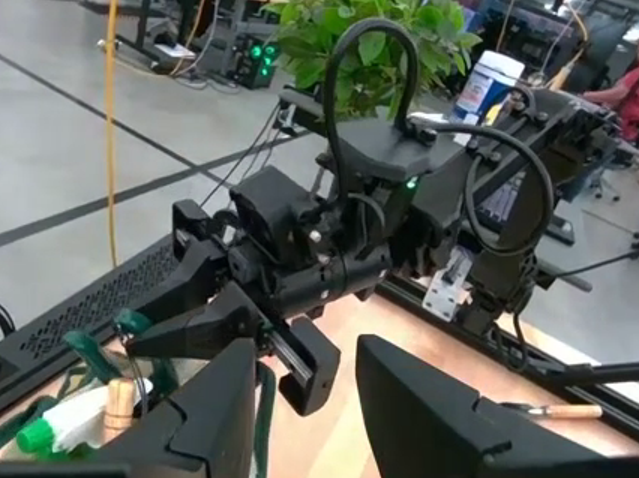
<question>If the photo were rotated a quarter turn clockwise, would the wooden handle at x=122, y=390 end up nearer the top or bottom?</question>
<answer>top</answer>
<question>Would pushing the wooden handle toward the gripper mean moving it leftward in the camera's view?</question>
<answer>no</answer>
